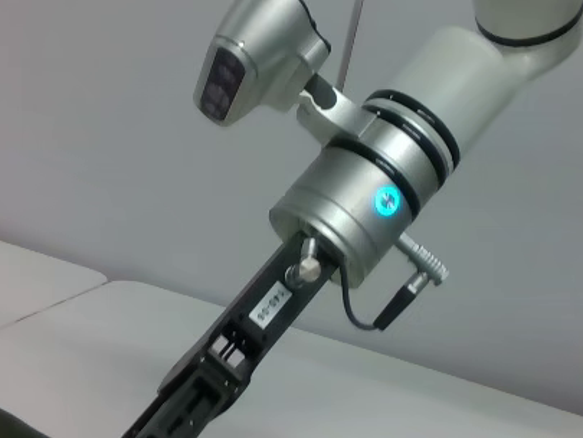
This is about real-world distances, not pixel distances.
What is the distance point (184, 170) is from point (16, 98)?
0.193 metres

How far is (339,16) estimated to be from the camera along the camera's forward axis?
0.791 metres

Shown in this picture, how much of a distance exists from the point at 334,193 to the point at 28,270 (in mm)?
494

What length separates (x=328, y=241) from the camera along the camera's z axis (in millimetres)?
418

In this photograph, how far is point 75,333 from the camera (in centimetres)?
70.1

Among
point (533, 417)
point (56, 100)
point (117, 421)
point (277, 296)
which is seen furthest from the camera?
point (56, 100)

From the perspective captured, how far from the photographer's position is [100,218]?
884mm

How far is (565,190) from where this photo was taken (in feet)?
2.522

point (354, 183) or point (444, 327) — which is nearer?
point (354, 183)

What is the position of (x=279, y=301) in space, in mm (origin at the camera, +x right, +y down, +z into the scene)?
(-5, 40, 417)

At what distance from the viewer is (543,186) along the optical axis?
77.2 cm

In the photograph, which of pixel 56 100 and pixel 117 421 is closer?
pixel 117 421

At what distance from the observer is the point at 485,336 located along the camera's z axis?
80.2 centimetres

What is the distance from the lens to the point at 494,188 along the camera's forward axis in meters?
0.781

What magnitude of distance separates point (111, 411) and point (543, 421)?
0.366 m

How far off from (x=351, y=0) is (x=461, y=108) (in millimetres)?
362

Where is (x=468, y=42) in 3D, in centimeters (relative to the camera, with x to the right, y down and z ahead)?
(9.3, -9.3, 46.6)

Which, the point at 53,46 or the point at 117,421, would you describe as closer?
the point at 117,421

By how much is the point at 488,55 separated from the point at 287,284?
16.4cm

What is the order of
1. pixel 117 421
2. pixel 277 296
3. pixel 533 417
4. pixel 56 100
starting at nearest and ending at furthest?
pixel 277 296
pixel 117 421
pixel 533 417
pixel 56 100

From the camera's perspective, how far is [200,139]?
841mm

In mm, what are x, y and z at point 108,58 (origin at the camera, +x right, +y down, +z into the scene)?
(-178, -156, 853)

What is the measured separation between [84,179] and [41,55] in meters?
0.129
